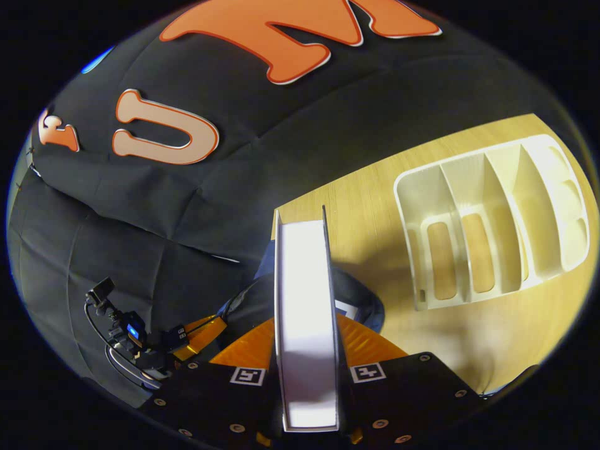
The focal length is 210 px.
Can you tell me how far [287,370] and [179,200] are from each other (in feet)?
2.214

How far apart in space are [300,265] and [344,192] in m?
0.498

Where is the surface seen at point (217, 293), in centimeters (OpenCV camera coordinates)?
(-43.3, 40.6, 93.8)

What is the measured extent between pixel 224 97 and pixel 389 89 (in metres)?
0.302

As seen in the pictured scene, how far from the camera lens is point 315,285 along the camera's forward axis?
13.1cm

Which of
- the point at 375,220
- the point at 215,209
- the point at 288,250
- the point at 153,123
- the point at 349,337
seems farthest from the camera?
the point at 215,209

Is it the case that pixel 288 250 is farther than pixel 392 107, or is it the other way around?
pixel 392 107

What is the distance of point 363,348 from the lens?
9.1cm

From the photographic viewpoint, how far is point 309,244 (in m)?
0.148

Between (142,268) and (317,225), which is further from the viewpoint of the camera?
(142,268)

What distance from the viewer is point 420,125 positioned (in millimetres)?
356

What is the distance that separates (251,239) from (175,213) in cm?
34.3

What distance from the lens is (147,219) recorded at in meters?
0.580

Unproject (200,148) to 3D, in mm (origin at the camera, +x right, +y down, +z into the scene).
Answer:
(-239, -211, 408)

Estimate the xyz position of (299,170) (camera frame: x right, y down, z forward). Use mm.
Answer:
(-1, -177, 554)

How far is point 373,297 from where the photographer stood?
0.383 metres

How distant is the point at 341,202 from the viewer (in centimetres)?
58.9

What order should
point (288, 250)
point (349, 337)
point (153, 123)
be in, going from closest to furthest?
1. point (349, 337)
2. point (288, 250)
3. point (153, 123)

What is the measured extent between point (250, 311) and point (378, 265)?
12.07 inches

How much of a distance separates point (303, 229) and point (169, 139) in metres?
0.430

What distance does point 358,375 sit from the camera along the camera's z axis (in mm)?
63

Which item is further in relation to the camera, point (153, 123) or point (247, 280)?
point (247, 280)

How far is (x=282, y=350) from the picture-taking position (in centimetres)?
10.6
